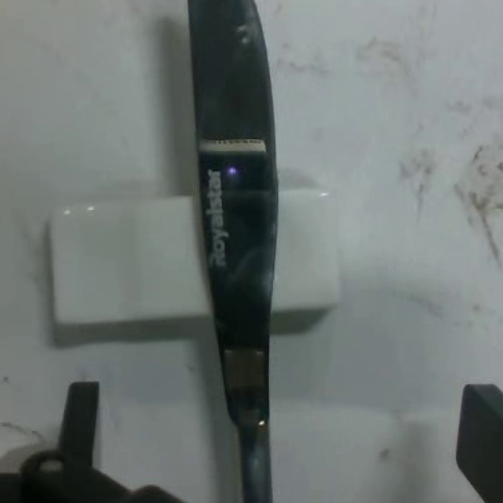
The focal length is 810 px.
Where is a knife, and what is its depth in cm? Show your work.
Location: (236, 139)
Opposite edges: (204, 239), (276, 235)
Size in the image = √((276 − 204)² + (239 − 235)²) = 72 px
Real size ≈ 1.7 cm
Distance = focal length × real size / size in the image = 810 × 1.7 / 72 = 19.1 cm
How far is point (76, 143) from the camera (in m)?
0.21
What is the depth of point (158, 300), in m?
0.19
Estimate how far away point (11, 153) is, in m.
0.21
